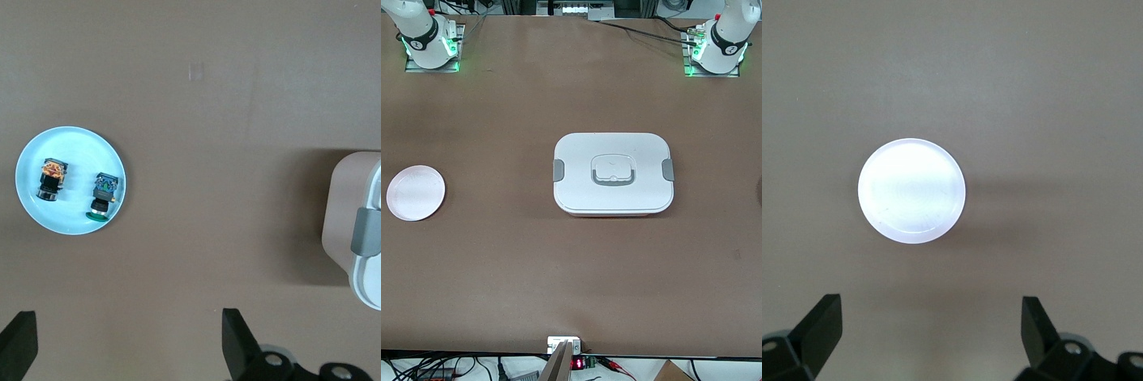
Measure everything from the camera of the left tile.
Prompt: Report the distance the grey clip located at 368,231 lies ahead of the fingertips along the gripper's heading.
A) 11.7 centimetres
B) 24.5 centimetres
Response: B

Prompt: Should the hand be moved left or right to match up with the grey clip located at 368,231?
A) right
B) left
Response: A

